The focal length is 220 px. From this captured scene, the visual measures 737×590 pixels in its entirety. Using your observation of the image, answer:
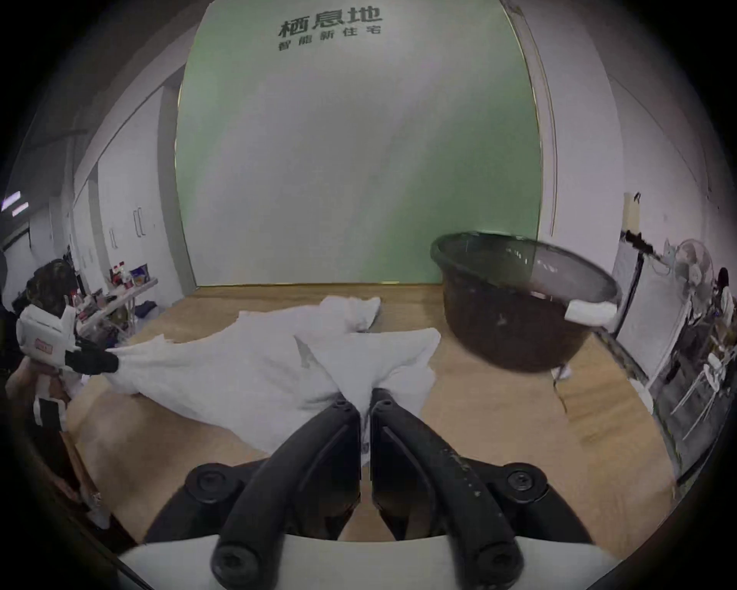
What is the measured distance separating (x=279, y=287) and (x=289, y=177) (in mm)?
314

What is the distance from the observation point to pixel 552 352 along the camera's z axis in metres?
0.23

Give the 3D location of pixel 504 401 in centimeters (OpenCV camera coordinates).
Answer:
(18.5, 14.5, 23.7)

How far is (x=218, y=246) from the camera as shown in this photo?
1.938ft

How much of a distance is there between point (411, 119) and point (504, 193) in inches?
11.75

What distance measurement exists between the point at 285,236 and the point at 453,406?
1.836ft

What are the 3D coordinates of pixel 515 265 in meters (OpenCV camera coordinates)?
(0.377, -0.077, 0.478)

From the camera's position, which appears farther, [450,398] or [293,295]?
[293,295]

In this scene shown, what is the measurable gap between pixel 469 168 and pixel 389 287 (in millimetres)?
374

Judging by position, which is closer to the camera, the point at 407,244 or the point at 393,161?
the point at 393,161

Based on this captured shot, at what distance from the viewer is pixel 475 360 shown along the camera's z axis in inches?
12.40

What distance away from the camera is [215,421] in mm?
181

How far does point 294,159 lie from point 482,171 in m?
0.48

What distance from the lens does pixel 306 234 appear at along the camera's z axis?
556mm

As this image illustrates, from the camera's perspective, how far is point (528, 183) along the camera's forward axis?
0.43 metres

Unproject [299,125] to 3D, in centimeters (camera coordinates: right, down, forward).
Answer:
(-17.7, -43.6, 42.9)

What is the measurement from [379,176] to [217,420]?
0.56 m

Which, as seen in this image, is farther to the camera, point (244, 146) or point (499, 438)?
point (244, 146)

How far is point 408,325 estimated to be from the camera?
416 millimetres

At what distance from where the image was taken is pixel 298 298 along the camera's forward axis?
0.54m

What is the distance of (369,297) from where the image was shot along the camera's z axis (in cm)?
53.0
